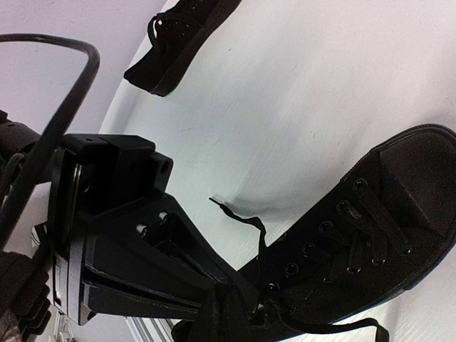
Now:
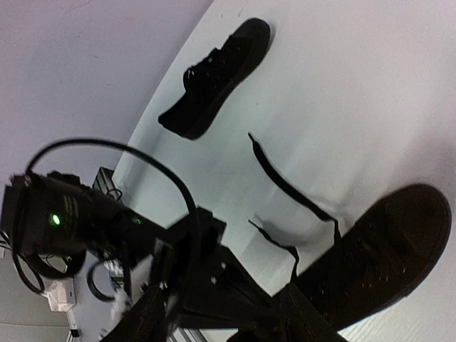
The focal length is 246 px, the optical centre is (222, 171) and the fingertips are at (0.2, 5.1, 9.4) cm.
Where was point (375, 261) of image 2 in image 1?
[366, 234]
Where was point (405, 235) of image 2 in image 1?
[410, 197]
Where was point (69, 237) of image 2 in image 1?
out of view
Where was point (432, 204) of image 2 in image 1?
[449, 151]
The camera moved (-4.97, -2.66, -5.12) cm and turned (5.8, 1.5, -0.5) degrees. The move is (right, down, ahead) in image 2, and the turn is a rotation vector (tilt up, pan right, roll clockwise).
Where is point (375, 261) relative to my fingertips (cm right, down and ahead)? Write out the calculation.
In image 1: (366, 234)
Lens distortion: too large to triangulate
Estimated depth ≈ 16.8 cm
Right of the camera ≈ 12.7 cm
Down from the camera ≈ 7.5 cm
Offset = (right, down, depth) − fingertips = (12.7, 7.5, 16.8) − (0.2, 5.1, 9.4) = (12.5, 2.4, 7.4) cm
If I closed now, would that point be between the fingertips? no
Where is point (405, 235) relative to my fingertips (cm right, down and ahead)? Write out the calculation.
In image 1: (410, 197)
Lens distortion: too large to triangulate
Estimated depth ≈ 15.8 cm
Right of the camera ≈ 14.9 cm
Down from the camera ≈ 5.2 cm
Offset = (right, down, depth) − fingertips = (14.9, 5.2, 15.8) − (0.2, 5.1, 9.4) = (14.7, 0.1, 6.4) cm
If I closed now, would that point be between the fingertips? no
